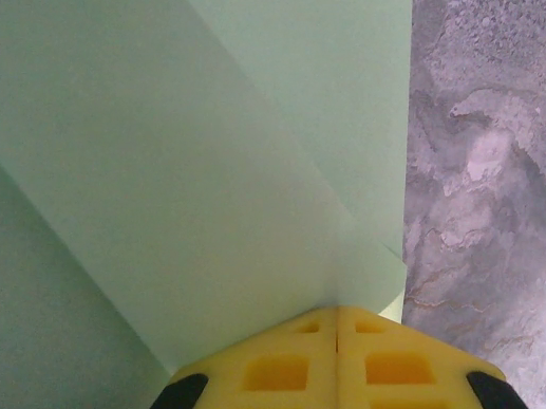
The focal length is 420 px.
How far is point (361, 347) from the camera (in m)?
0.071
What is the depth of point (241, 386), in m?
0.063
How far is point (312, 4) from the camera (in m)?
0.068
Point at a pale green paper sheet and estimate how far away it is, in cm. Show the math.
Position in the image: (172, 179)
Opposite edges: (52, 226), (241, 72)
Span in the image = √((241 − 52)² + (226 − 72)²) = 244 px
Real span ≈ 3.3 cm
Distance from the camera = focal length × real span ÷ span in the image = 420 × 3.3 ÷ 244 = 5.7 cm
